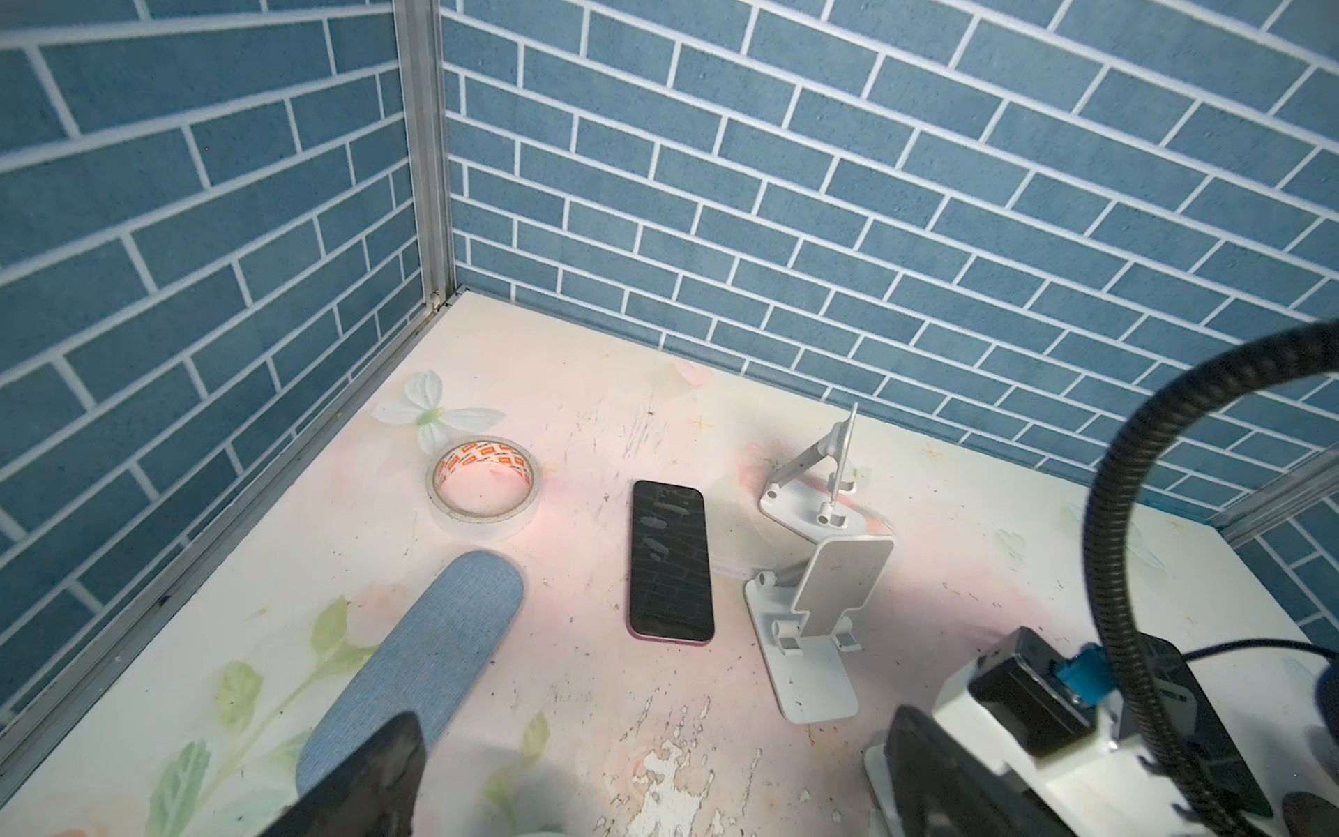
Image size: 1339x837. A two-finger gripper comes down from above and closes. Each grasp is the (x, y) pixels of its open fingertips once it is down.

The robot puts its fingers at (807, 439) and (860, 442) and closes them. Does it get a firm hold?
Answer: Yes

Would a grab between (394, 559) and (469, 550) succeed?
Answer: No

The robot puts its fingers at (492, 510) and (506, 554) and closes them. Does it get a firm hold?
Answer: Yes

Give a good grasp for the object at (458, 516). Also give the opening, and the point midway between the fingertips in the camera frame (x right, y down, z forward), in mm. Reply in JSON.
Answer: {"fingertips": [[414, 495], [456, 493]], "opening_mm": 33, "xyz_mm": [-185, 30, 402]}

